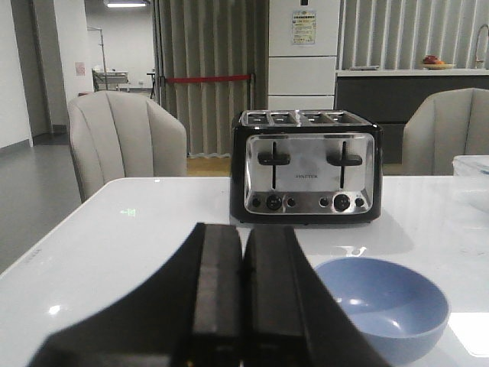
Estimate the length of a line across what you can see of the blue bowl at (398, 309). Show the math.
True size: about 12.7 cm
Edge pixels: (355, 257), (431, 348)
Size in pixels = sqrt((431 - 355)^2 + (348 - 257)^2) = 119 px
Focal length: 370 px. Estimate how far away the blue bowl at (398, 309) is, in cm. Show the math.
Depth = focal length * true size / size in pixels = 370 * 12.7 / 119 = 39.5 cm
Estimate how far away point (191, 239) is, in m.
0.104
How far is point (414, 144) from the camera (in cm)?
164.0
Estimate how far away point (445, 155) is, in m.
1.659
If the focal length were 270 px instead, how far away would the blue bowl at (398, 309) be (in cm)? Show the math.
Depth = focal length * true size / size in pixels = 270 * 12.7 / 119 = 28.8 cm
